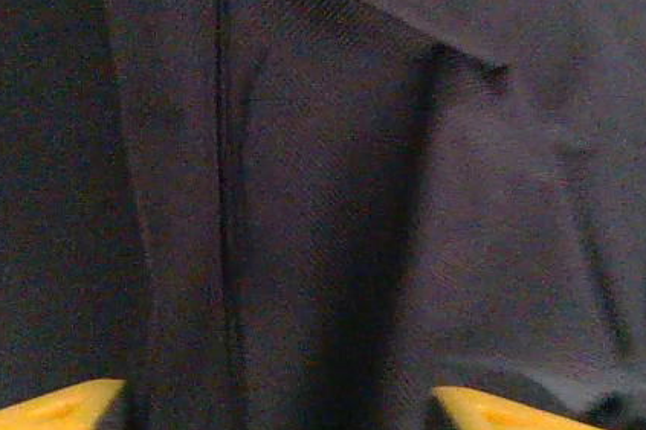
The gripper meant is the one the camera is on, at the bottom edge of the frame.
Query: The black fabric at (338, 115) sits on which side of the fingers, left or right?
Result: right
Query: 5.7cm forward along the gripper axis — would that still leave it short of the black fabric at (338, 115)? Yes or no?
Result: yes
